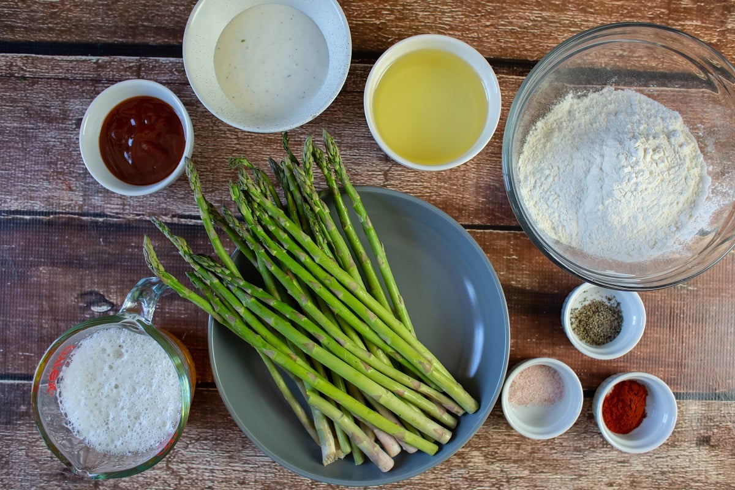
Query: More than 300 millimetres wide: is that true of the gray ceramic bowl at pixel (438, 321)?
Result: no
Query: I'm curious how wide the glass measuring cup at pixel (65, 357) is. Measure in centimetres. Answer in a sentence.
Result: The width across the glass measuring cup at pixel (65, 357) works out to 10.5 centimetres.
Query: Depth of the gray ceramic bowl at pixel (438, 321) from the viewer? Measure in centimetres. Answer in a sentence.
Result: Relative to the camera, the gray ceramic bowl at pixel (438, 321) sits at a depth of 48.6 centimetres.
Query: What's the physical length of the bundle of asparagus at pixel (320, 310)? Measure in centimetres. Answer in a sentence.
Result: Lengthwise, the bundle of asparagus at pixel (320, 310) comes in at around 25.1 centimetres.
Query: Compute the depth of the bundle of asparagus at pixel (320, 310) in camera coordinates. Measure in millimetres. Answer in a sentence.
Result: The depth of the bundle of asparagus at pixel (320, 310) is 448 millimetres.
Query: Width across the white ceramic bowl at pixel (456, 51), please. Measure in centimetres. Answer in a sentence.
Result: From the image, the width of the white ceramic bowl at pixel (456, 51) is estimated at 9.4 centimetres.
